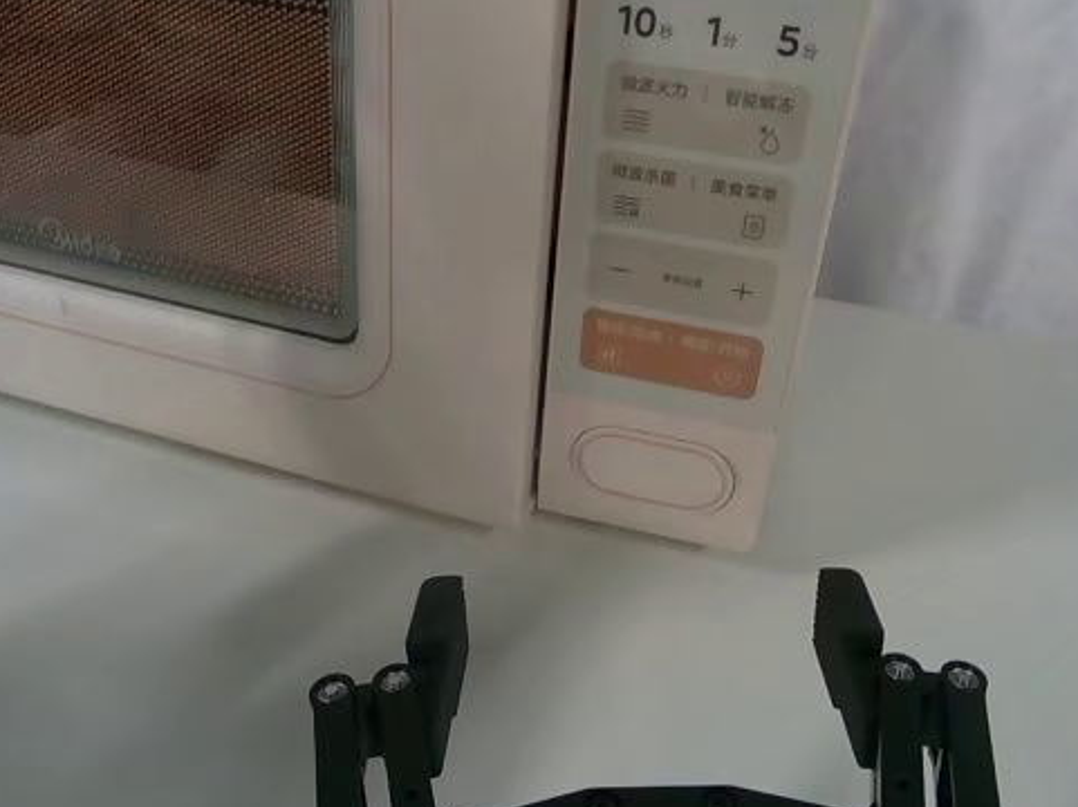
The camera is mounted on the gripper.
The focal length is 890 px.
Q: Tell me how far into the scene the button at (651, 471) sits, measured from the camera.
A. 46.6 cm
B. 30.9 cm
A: B
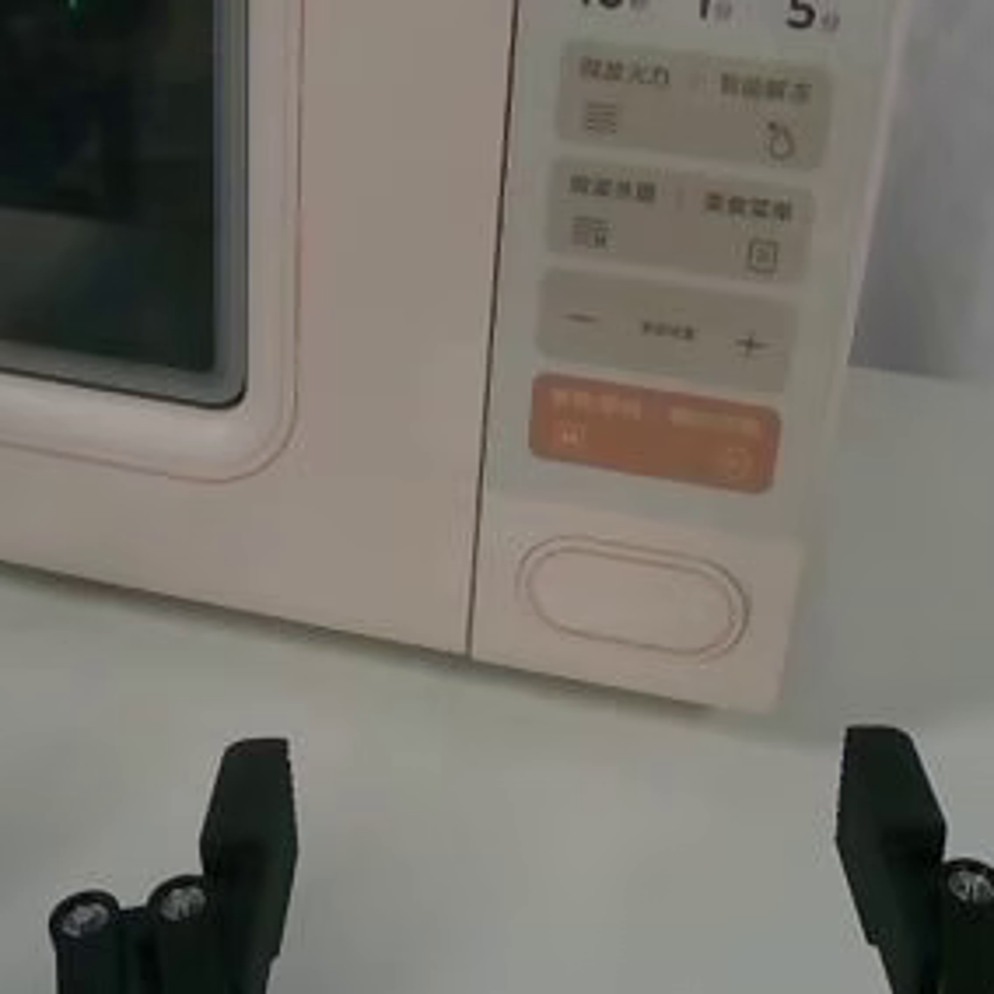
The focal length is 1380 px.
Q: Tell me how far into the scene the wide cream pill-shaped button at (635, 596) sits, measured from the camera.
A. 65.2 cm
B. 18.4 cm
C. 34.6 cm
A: C
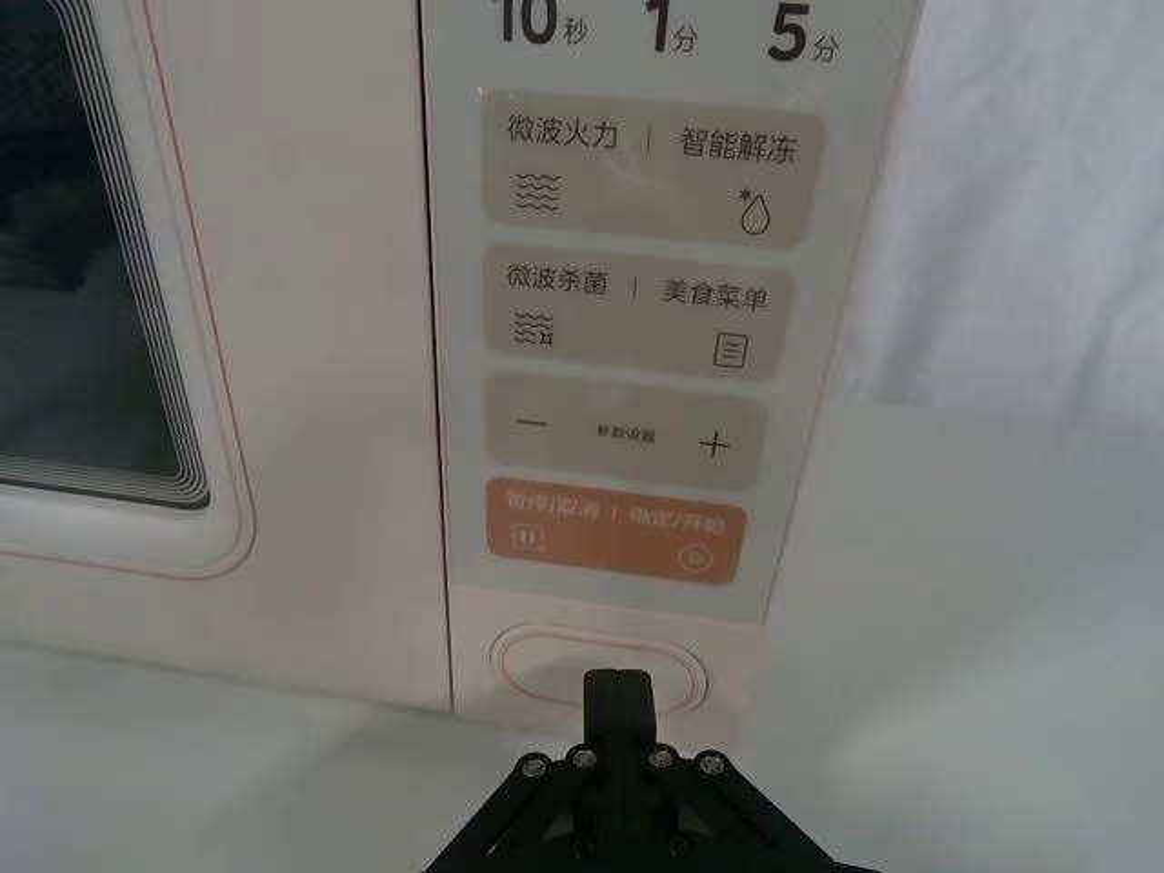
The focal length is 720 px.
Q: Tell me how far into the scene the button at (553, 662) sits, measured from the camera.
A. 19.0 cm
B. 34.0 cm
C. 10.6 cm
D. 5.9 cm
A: A
